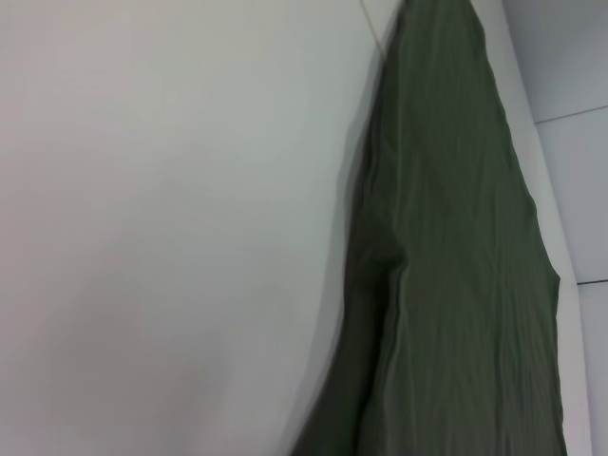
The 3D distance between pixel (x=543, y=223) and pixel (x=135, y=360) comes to 0.808 meters.
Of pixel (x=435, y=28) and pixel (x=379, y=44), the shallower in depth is pixel (x=379, y=44).
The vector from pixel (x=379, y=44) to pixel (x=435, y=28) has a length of 0.124 meters.
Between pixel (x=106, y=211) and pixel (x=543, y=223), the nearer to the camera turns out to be pixel (x=106, y=211).
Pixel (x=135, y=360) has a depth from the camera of 0.131 meters.
